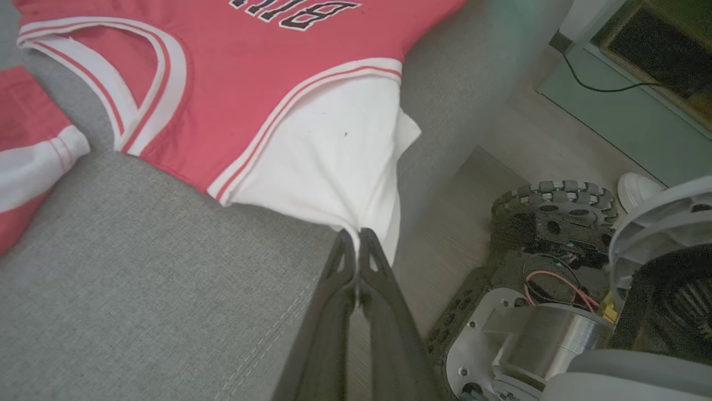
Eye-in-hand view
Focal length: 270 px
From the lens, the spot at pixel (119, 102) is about 18.7 centimetres away.
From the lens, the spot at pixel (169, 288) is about 16.1 centimetres away.
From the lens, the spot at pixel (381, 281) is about 7.7 centimetres away.
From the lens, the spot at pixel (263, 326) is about 17.0 centimetres away.
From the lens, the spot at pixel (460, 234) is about 65.0 centimetres away.
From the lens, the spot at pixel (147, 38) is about 20.6 centimetres away.
